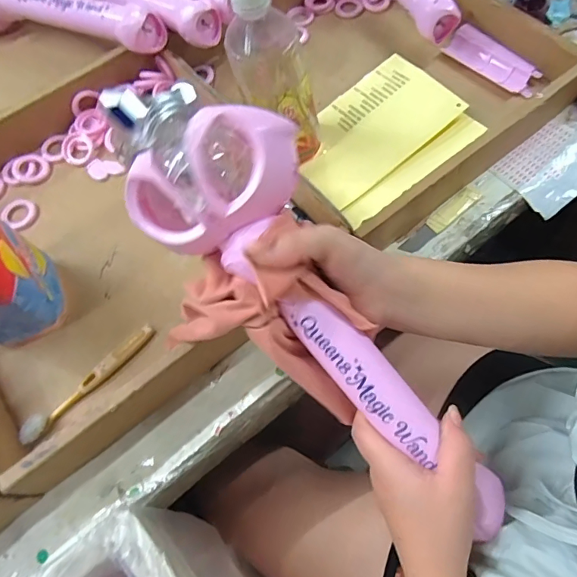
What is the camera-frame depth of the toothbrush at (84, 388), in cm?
41.5
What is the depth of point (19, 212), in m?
0.488
